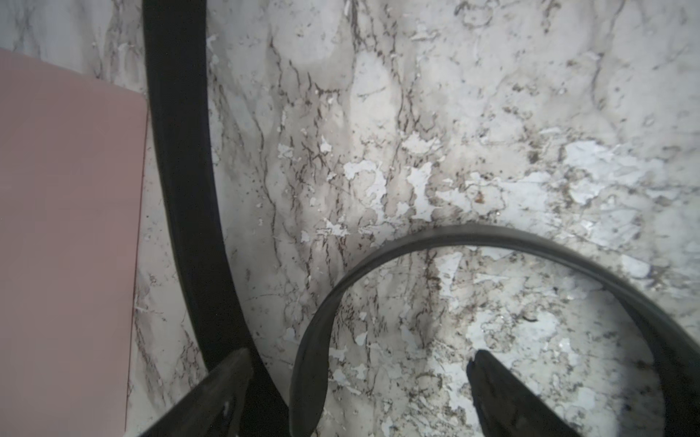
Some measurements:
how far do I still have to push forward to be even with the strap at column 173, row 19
104 mm.
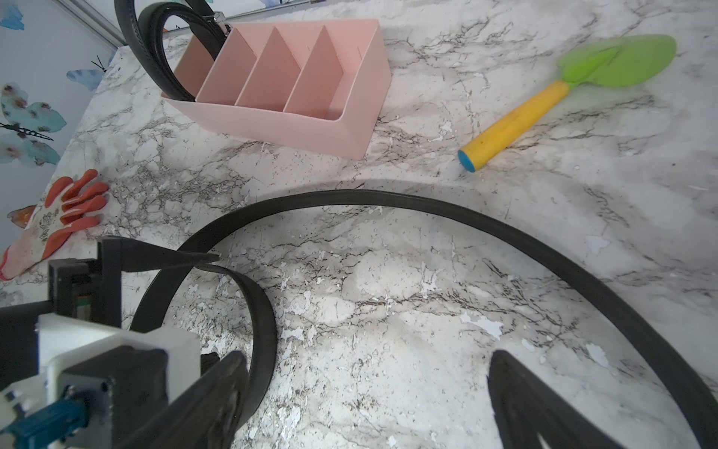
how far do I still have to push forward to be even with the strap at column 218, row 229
219 mm.
